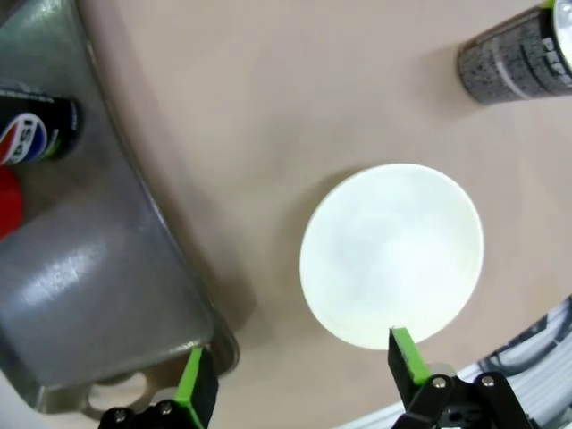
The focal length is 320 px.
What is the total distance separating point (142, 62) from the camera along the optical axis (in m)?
0.185

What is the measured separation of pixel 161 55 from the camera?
185 mm

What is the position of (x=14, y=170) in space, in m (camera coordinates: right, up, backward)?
(-0.203, 0.039, -0.188)

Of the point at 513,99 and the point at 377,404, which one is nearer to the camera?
the point at 513,99

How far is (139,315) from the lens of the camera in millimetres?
220

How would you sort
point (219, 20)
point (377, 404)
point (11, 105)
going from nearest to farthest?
point (11, 105)
point (219, 20)
point (377, 404)

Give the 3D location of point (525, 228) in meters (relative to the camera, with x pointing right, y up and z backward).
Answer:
(0.231, -0.006, -0.243)

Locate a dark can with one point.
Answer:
[36,130]

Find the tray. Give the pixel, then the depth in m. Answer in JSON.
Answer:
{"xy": [90, 296], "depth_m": 0.212}

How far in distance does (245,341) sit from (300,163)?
0.140m

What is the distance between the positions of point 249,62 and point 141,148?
9.1 centimetres

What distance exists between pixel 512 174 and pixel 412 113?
11.5cm

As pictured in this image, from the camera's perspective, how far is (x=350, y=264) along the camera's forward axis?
0.219m

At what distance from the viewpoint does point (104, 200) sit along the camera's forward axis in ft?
0.651

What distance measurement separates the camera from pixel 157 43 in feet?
0.600

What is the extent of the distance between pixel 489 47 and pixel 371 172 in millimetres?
125

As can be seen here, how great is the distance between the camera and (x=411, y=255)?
0.221m

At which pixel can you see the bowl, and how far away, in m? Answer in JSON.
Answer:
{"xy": [392, 255], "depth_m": 0.221}

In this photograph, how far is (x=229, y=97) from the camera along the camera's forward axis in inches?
7.75

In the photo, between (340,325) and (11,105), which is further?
(340,325)
